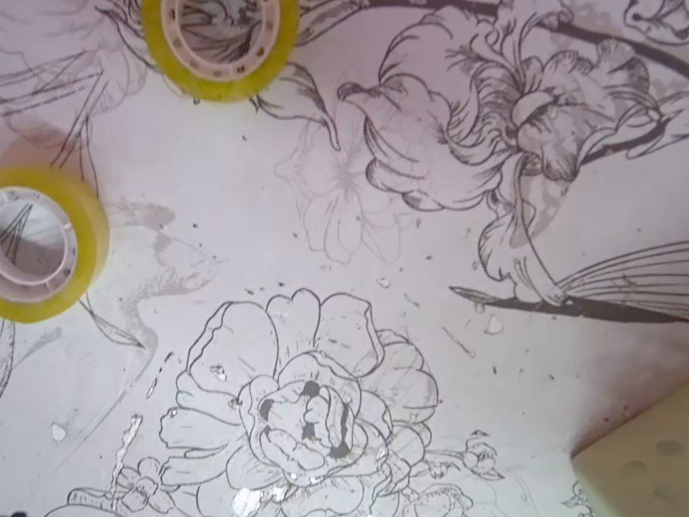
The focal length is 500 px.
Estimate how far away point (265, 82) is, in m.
0.156
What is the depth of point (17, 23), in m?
0.164
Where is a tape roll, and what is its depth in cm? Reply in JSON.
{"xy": [25, 227], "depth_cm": 17.8}
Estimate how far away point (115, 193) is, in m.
0.178
